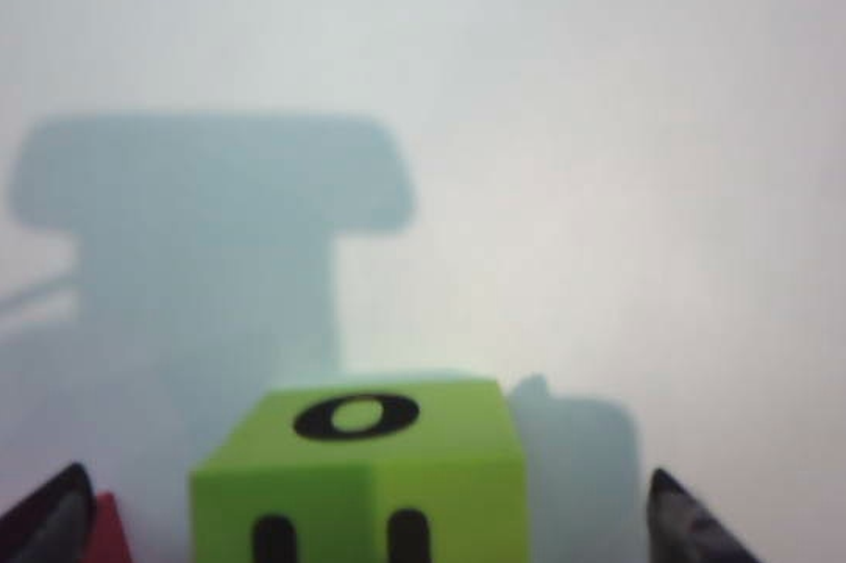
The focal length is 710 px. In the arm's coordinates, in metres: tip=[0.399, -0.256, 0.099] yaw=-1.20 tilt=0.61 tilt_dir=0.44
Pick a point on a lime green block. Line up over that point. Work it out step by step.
Lime green block: pixel (430, 451)
Going straight down, the gripper lands at: (375, 473)
Error right in the picture ≈ 0.008 m
Error up in the picture ≈ 0.002 m
Picture right, in the arm's axes = (cos(yaw), sin(yaw)) = (cos(-1.20), sin(-1.20)) = (0.362, -0.932)
Picture up, in the arm's axes = (-sin(yaw), cos(yaw)) = (0.932, 0.362)
Move = error right × picture right + error up × picture up = 0.008 × (0.362, -0.932) + 0.002 × (0.932, 0.362) = (0.005, -0.007) m
Target = tip + move = (0.399, -0.256) + (0.005, -0.007) = (0.404, -0.263) m
Length of the move = √(0.005² + (-0.007)²) = 0.009 m
Lined up to begin with (within 0.02 m)? 0.009 < 0.02, so yes
